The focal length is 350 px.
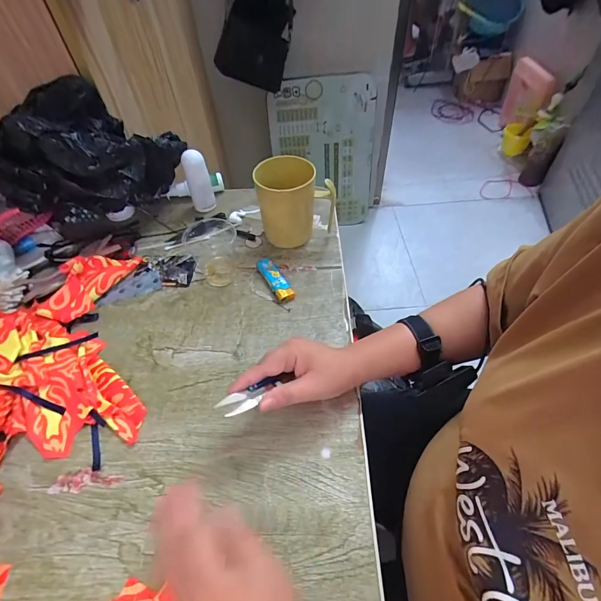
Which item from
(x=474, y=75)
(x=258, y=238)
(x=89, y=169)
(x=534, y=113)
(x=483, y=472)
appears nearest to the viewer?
(x=483, y=472)

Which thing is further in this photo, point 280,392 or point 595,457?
point 280,392

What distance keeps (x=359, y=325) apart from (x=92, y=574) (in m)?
0.848

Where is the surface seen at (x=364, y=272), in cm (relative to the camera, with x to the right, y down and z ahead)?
(26.2, -11.4, 143.8)

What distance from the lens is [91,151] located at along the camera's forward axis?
1.475ft

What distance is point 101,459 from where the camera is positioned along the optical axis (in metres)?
0.353

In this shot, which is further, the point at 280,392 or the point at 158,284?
the point at 158,284

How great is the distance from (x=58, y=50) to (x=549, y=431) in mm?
683

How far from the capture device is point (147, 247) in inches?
21.44

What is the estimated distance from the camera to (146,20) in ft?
2.025

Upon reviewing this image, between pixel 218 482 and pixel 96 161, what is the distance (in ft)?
1.364

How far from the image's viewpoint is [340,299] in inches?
18.40

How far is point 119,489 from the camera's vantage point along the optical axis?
337 millimetres

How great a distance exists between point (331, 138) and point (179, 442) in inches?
52.01

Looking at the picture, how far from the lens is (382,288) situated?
1.395 m

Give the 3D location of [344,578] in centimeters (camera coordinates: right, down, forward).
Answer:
(3.7, 23.1, 29.1)

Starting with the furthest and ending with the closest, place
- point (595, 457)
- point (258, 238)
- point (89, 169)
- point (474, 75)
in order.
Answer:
point (474, 75)
point (258, 238)
point (89, 169)
point (595, 457)

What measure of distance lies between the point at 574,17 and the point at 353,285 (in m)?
1.862

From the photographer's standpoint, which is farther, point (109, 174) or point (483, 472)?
point (109, 174)

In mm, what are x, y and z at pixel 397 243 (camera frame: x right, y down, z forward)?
(431, -254, 1548)

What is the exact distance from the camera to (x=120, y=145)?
0.460m

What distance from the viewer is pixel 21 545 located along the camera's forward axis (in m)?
0.311

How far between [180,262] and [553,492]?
1.582 feet
